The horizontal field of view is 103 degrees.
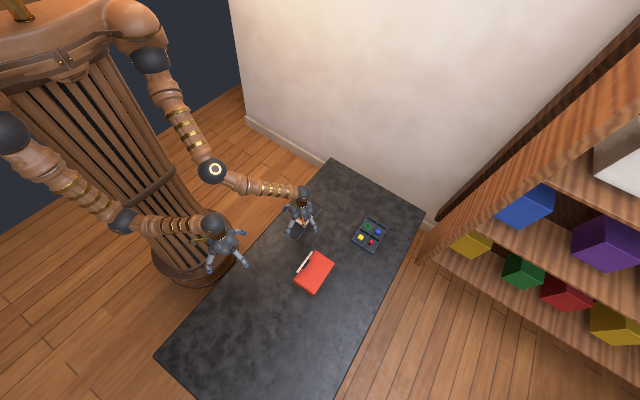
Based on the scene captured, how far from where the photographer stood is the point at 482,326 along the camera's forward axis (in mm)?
2151

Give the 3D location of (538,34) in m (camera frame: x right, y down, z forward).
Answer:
(1.021, -0.774, 1.197)

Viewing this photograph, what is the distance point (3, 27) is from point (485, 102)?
77.94 inches

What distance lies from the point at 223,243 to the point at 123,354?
60.27 inches

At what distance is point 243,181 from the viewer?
105.1 cm

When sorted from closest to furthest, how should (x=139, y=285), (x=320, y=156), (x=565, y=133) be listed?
(x=565, y=133) → (x=139, y=285) → (x=320, y=156)

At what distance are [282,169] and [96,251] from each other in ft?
5.768

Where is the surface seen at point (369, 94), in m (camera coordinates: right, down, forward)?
(0.369, -0.786, 1.909)

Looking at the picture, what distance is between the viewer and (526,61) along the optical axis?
1286 millimetres

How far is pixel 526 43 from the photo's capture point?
48.87 inches

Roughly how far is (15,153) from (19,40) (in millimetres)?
300

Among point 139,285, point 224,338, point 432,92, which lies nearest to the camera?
point 224,338

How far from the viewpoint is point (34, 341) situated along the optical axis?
1.762m

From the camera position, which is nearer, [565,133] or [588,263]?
[565,133]

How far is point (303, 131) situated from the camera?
2624 millimetres

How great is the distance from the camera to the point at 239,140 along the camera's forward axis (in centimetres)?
293.2

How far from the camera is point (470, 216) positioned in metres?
1.423

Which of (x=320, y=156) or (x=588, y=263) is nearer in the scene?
(x=588, y=263)

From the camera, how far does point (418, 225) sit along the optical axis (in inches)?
63.69

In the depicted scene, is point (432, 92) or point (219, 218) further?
point (432, 92)

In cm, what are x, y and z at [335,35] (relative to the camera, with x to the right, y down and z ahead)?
(10.6, -112.1, 174.5)

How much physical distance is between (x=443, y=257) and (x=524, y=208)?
0.671 meters

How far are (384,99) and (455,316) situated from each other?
1.873 m
